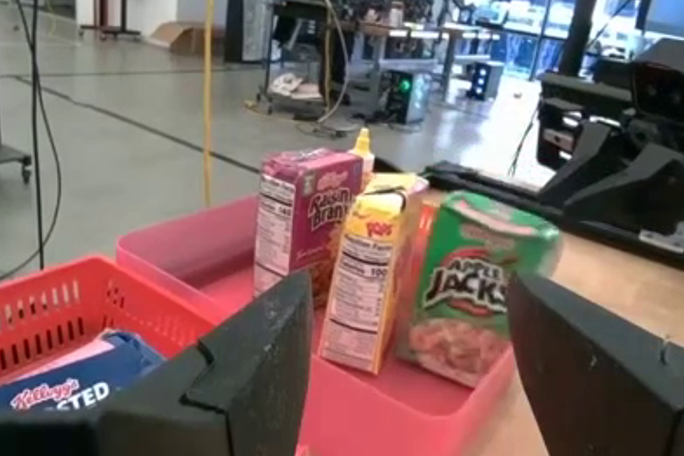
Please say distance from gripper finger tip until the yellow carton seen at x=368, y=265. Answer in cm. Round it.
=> 24
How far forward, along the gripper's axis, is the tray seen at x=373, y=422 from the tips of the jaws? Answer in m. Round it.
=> 0.12
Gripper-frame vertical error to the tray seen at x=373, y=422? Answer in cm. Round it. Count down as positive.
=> 15
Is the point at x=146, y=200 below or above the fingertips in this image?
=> above
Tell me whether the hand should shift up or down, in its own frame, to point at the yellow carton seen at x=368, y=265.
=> down
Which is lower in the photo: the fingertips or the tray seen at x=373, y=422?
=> the tray seen at x=373, y=422
